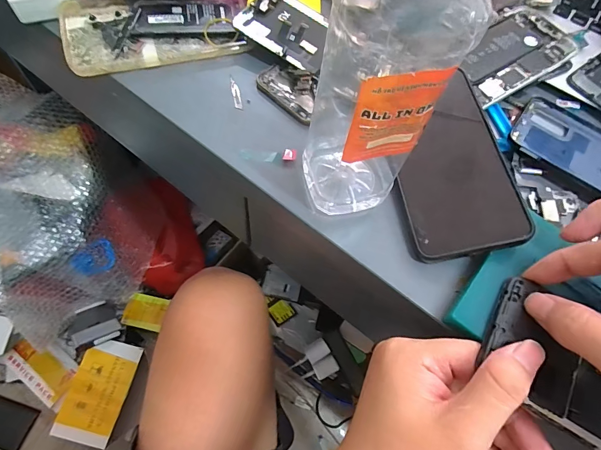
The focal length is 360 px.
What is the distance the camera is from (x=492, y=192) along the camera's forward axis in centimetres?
25.3

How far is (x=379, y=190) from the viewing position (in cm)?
27.1

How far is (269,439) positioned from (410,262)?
27.5 cm

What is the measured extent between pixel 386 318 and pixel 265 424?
185mm

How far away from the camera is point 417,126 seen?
191 millimetres

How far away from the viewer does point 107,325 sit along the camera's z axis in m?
0.766

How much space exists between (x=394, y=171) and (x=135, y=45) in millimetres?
247

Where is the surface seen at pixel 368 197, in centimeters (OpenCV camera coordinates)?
(5.1, -2.1, 27.0)

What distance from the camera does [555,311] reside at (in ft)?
0.650

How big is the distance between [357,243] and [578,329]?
0.132 meters

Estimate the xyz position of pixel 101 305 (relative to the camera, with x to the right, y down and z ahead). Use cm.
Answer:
(-48.3, 19.6, 86.7)

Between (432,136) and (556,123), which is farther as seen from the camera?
(556,123)

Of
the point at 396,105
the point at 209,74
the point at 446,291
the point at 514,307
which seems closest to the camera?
the point at 396,105

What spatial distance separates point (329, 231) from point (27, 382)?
2.958 ft

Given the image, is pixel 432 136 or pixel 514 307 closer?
pixel 514 307

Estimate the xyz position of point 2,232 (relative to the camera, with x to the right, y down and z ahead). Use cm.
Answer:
(-47.9, 1.2, 57.5)

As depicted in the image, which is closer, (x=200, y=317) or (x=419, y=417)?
(x=419, y=417)

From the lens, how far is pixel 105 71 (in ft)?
0.984

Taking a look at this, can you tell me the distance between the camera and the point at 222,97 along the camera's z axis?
0.306 metres

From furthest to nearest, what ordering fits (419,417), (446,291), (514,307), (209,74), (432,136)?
(209,74) → (432,136) → (446,291) → (514,307) → (419,417)

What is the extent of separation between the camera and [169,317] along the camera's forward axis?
1.319 ft

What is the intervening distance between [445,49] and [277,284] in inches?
20.93

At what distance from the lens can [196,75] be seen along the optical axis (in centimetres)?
31.5
